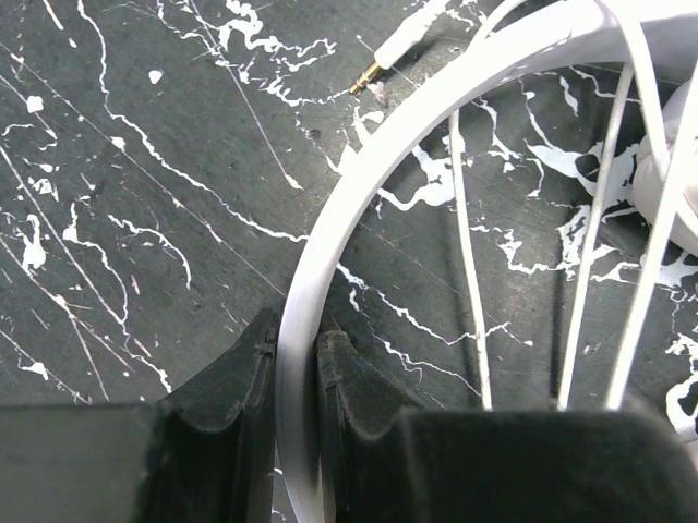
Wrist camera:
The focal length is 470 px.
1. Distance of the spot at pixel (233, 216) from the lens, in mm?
162 millimetres
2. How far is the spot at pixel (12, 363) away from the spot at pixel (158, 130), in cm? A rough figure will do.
11 centimetres
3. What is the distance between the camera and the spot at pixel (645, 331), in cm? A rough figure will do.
16 centimetres
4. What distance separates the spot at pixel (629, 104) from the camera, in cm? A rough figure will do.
15 centimetres
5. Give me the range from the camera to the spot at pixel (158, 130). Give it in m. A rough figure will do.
0.16 metres
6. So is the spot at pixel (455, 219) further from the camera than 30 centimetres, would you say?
no
